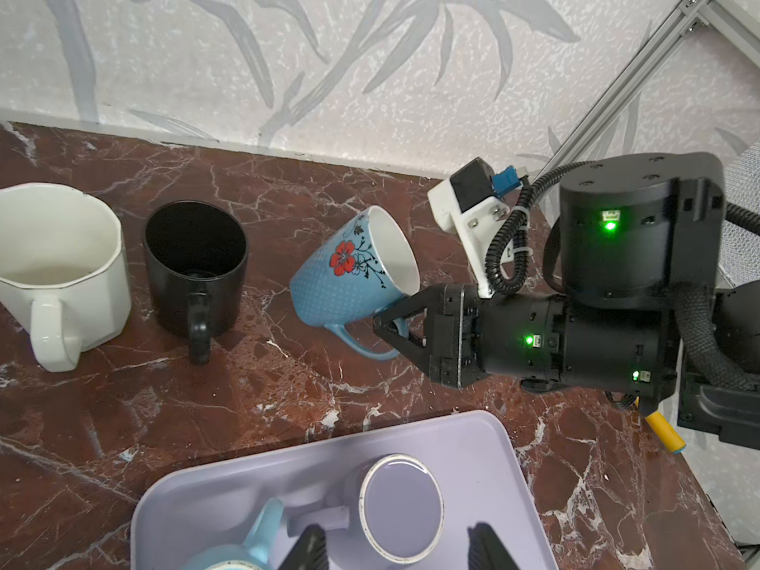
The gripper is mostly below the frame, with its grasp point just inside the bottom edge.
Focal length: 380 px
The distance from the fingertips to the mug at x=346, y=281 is 9.2in.
